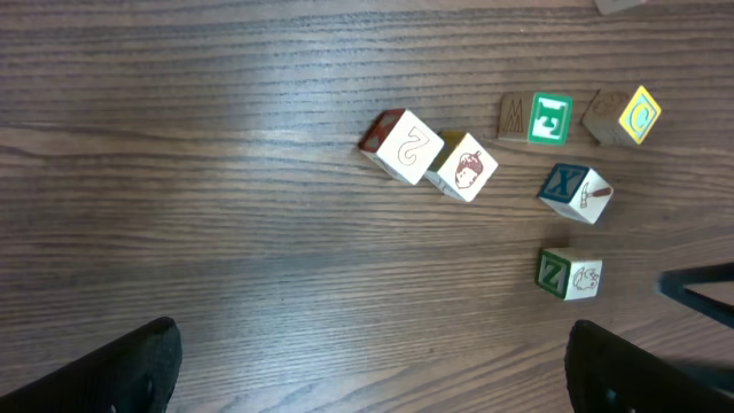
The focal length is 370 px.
Starting above the animal block @ (401, 145), does the gripper need to move right in the image to reach the pale block @ (577, 193)?
A. yes B. no
Answer:
A. yes
Imagine looking back at the camera from the far side of the scene. Would the animal block @ (401, 145) be on your right or left compared to the pale block @ (577, 193)?
A. right B. left
Answer:
A. right
